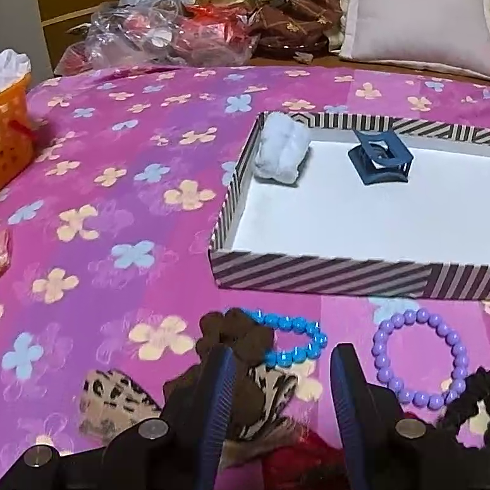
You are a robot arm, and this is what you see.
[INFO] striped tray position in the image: <417, 277>
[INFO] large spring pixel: Not in this picture.
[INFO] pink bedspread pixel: <95, 160>
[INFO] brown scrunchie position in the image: <237, 331>
